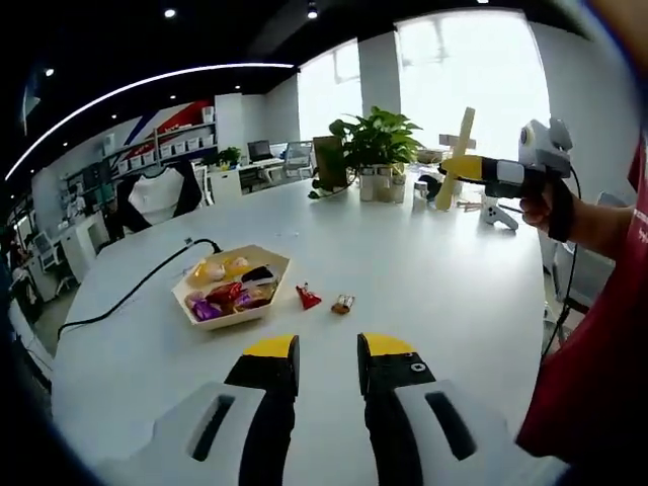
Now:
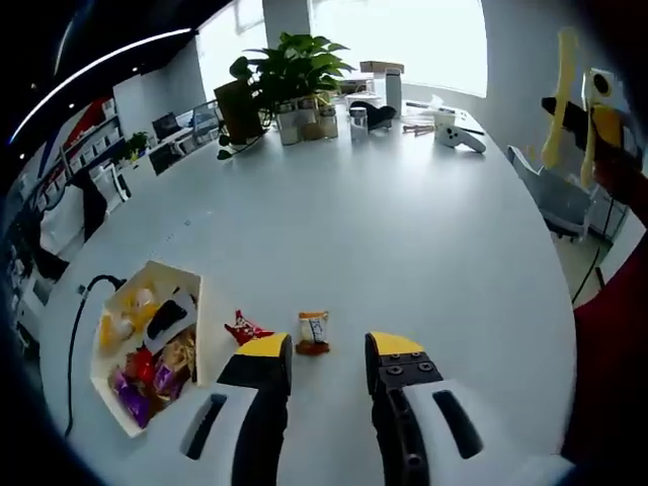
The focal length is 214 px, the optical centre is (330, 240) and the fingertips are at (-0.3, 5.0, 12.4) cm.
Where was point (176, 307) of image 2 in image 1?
[266, 271]
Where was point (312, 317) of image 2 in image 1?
[346, 296]
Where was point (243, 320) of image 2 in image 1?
[307, 288]
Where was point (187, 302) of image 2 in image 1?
[275, 271]
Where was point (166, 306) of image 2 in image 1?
[259, 269]
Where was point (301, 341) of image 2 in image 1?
[336, 304]
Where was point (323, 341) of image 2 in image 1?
[347, 307]
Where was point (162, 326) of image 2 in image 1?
[252, 278]
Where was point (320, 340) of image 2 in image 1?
[346, 305]
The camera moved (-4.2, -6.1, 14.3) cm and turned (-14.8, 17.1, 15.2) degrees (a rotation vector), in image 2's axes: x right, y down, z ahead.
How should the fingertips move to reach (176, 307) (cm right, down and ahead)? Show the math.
Match in image 1: (266, 271)
Lens distortion: too large to triangulate
Depth ≈ 16.6 cm
Right of the camera ≈ -15.5 cm
Down from the camera ≈ 6.7 cm
From the fingertips = (right, down, depth) − fingertips = (-15.5, 6.7, 16.6) − (-0.3, 5.0, 12.4) = (-15.2, 1.7, 4.2) cm
If I closed now, would that point be between the fingertips? no
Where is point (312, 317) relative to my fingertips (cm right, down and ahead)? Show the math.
Match in image 1: (346, 296)
Lens distortion: small
Corrected for the turn = (346, 296) rotated by (14.8, -17.1, -15.2) degrees = (289, 243)
Parallax in y = 243 − 317 = -74 px
Pixels from centre = 243 − 240 = 3 px
Depth = (focal length × move down − pixels from centre × move ahead) / parallax = (214 × (-6.1) − 3 × 14.3) / (-74) = (-1305.4 − 42.9) / (-74) = -1348.3 / (-74) = 18.2 cm
Right of the camera ≈ -1.6 cm
Down from the camera ≈ 6.8 cm
From the fingertips = (right, down, depth) − fingertips = (-1.6, 6.8, 18.2) − (-0.3, 5.0, 12.4) = (-1.3, 1.8, 5.8) cm
If I closed now, would that point be between the fingertips? no
